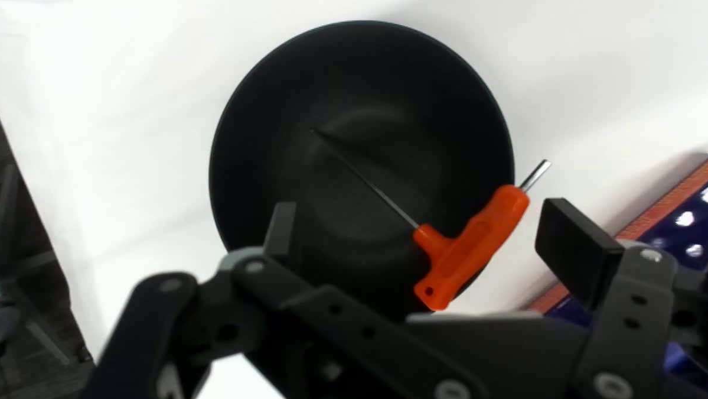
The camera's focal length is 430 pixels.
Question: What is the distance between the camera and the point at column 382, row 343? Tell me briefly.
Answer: Roughly 0.076m.

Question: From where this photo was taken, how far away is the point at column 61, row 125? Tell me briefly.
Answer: The camera is 0.404m from the point at column 61, row 125.

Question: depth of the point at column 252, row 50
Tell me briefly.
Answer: Close to 0.362m.

